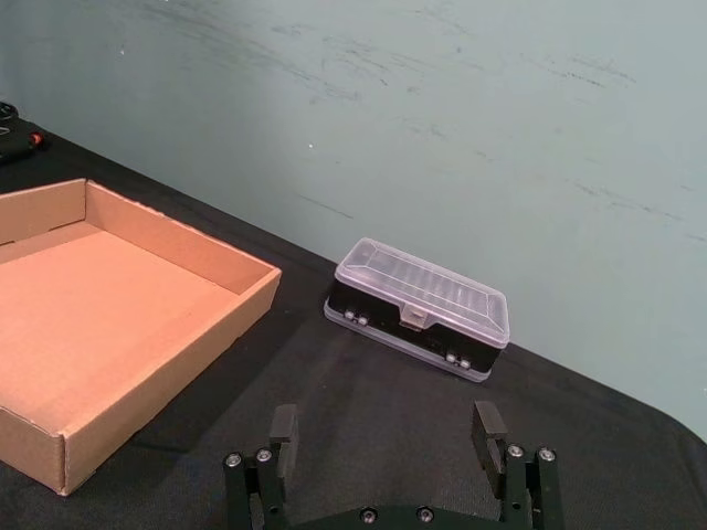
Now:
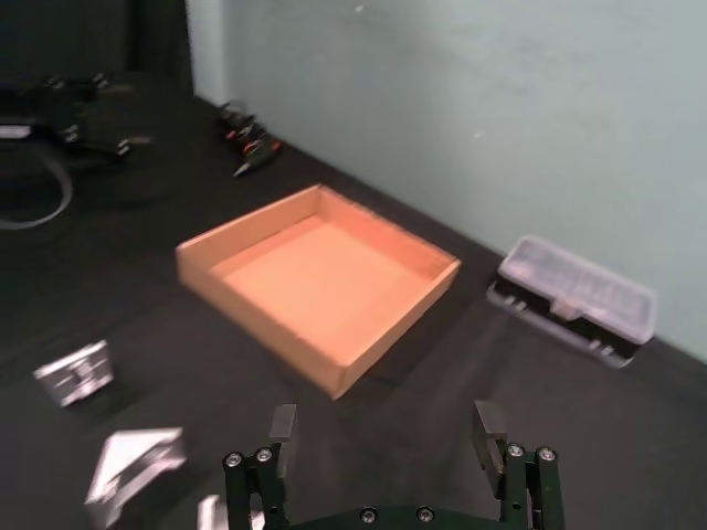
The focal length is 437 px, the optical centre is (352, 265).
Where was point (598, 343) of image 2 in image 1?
[453, 358]
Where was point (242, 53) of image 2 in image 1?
[18, 45]
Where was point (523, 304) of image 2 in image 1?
[365, 317]
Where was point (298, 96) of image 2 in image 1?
[99, 102]
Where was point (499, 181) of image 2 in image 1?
[337, 195]
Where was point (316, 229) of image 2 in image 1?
[82, 237]
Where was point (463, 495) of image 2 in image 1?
out of view
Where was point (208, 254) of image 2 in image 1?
out of view
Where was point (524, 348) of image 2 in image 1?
[371, 372]
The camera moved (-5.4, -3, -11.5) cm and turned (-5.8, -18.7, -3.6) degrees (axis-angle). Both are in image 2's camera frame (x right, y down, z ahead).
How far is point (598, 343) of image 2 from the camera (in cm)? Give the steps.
In image 1: (453, 358)
Lens distortion: small
With the camera's turn undone = (453, 358) rotated by (5.8, 18.7, 3.6) degrees = (612, 334)
Shift in x = 612 - 598 = 14 px
Pixels from centre = 612 - 352 = 260 px
Depth = (focal length · move right - pixels from centre · move ahead) / shift = (437 · (-5.4) - 260 · (-11.5)) / 14 = (-2359.8 - (-2990)) / 14 = 630.2 / 14 = 45.0 cm
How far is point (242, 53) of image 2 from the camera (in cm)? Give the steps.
In image 1: (18, 45)
Lens distortion: small
With the camera's turn undone = (18, 45) rotated by (5.8, 18.7, 3.6) degrees = (206, 14)
Shift in y = 14 - 53 = -39 px
Pixels from centre = 14 - 265 = -251 px
Depth = (focal length · move down - pixels from centre · move ahead) / shift = (437 · (-3) - (-251) · (-11.5)) / (-39) = (-1311 - 2886.5) / (-39) = -4197.5 / (-39) = 107.6 cm
